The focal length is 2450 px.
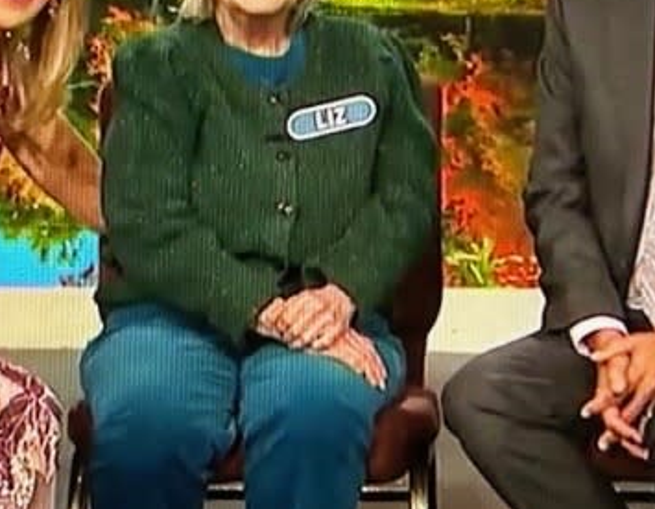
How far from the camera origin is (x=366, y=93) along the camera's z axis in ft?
11.6

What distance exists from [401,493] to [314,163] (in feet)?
1.68

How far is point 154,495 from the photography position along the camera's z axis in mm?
3260

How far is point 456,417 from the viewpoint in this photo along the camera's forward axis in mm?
3395

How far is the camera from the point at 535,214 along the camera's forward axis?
3.51m

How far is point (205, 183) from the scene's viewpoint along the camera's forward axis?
349 cm

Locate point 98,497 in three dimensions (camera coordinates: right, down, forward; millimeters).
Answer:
(-308, 326, 3292)

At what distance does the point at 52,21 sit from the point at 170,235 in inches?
14.2

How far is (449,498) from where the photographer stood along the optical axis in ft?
16.3

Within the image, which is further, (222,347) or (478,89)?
(478,89)

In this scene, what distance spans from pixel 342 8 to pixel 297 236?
10.8 ft

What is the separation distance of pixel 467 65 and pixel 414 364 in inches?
122

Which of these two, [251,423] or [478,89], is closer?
[251,423]

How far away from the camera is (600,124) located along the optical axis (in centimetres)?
344

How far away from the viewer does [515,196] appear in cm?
679

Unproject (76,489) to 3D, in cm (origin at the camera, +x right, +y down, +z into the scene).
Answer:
(-34, 32, 333)

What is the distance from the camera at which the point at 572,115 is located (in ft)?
11.5

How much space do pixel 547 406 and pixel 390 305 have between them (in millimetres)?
397

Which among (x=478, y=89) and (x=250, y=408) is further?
(x=478, y=89)

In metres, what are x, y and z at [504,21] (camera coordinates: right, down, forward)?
(0.49, -0.64, 6.76)

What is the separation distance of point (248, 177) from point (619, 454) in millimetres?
656
